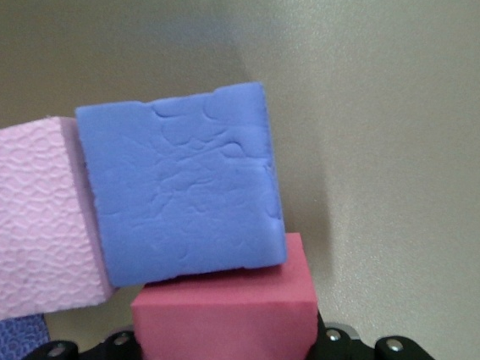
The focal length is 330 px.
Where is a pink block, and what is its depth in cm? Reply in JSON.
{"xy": [237, 327], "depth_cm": 10.1}
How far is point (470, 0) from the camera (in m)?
0.148
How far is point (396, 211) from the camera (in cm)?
15.9
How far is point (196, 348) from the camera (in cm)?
10.2
